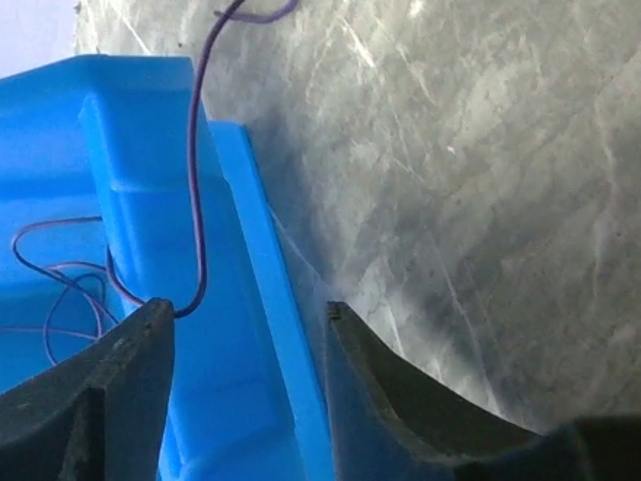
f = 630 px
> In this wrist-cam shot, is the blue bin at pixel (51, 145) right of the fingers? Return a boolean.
False
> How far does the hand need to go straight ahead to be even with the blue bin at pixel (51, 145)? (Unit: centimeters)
6.5 cm
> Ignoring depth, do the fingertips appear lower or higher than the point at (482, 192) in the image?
Lower
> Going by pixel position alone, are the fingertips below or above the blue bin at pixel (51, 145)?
Below
